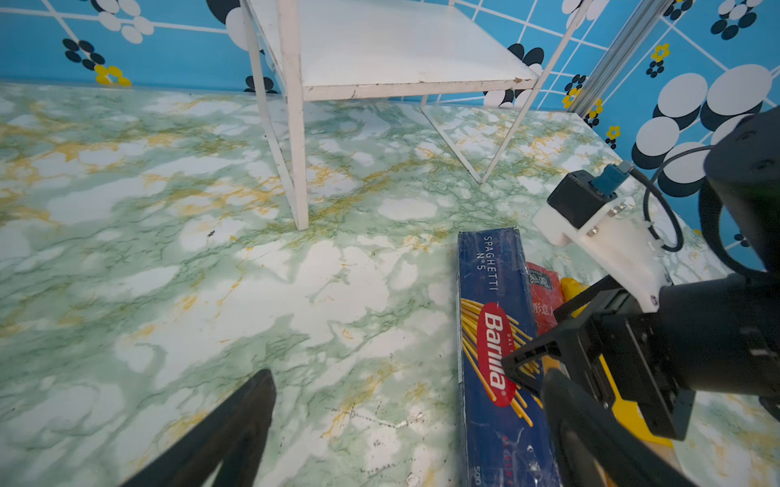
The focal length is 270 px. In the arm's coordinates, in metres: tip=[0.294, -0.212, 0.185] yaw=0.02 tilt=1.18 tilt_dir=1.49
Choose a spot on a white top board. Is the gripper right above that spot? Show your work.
White top board: pixel (378, 48)
Spot straight below the gripper: (354, 435)
Gap right in the picture ≈ -0.026 m, ignoring height (the point only appears right of the landing spot because of the viewpoint)
Gap up in the picture ≈ 0.276 m
Picture right, in the arm's axes = (cos(yaw), sin(yaw)) = (cos(0.02), sin(0.02)) = (1.000, 0.020)
Picture up, in the arm's axes = (-sin(yaw), cos(yaw)) = (-0.020, 1.000)
Move = gap right × picture right + gap up × picture up = -0.026 × (1.000, 0.020) + 0.276 × (-0.020, 1.000) = (-0.032, 0.275) m
Target = tip + move = (0.294, -0.212) + (-0.032, 0.275) = (0.262, 0.063) m
Distance to move = √((-0.032)² + 0.275²) = 0.277 m
Lined up (within 0.02 m)? 0.277 ≥ 0.02, so no
